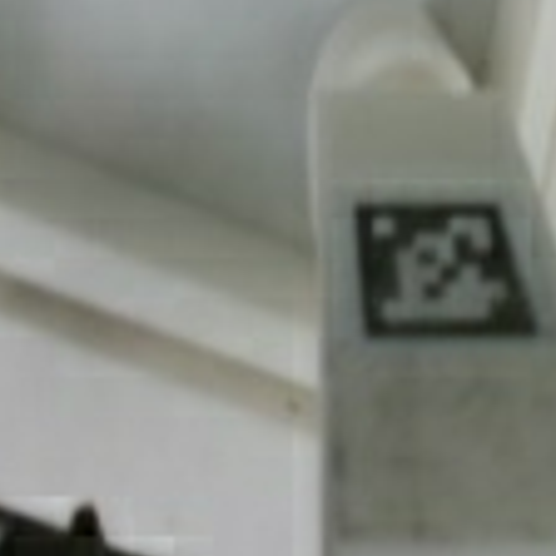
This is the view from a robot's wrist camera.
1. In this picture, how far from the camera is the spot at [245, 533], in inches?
~5.9 inches.
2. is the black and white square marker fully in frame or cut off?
fully in frame
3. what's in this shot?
A blurry close-up of a pale grey part with a black and white fiducial marker on it, next to white surfaces with a slanting ledge, and a bit of something dark in the bottom left corner.
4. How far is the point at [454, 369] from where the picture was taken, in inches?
~3.2 inches.
